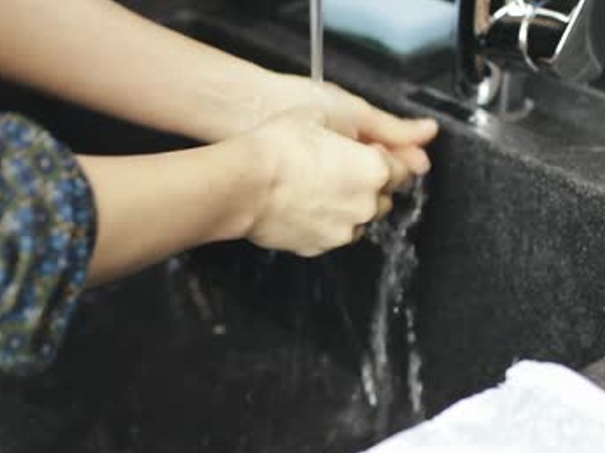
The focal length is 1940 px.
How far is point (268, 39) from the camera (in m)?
1.462
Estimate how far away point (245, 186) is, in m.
1.078
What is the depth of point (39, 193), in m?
0.972
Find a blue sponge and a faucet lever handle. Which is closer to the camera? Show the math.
Blue sponge: at (390, 16), depth ~ 138.5 cm
Faucet lever handle: at (602, 9), depth ~ 124.6 cm
Depths: 124.6 < 138.5
Closer: faucet lever handle
